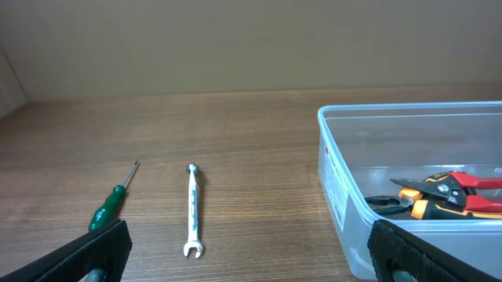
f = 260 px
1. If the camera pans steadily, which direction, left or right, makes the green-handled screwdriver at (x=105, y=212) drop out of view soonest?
right
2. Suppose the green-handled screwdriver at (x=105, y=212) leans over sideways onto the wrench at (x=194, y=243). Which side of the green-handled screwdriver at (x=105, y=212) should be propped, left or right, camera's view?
right
